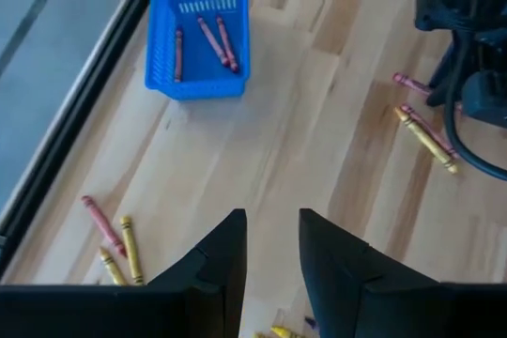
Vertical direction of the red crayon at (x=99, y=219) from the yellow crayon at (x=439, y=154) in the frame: down
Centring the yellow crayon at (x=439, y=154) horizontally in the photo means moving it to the left.
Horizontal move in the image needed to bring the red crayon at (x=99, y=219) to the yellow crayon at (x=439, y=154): right.
